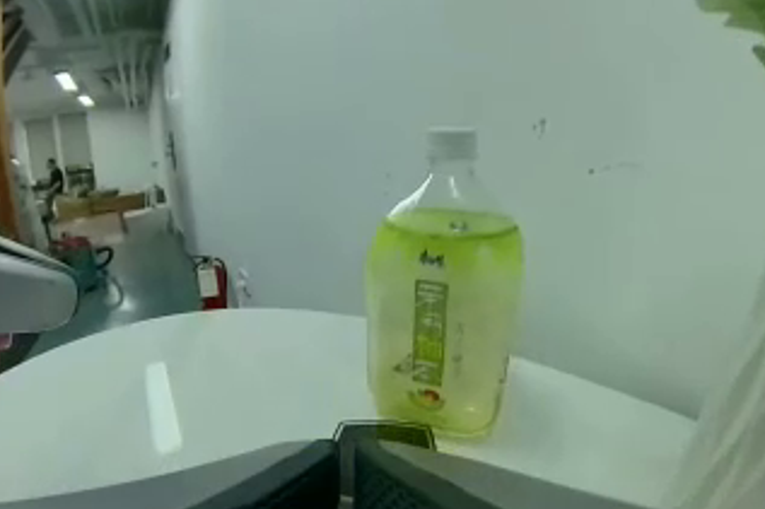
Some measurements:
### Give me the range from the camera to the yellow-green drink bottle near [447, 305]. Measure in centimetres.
20.4 cm

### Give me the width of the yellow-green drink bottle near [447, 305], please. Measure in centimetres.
9.6 cm

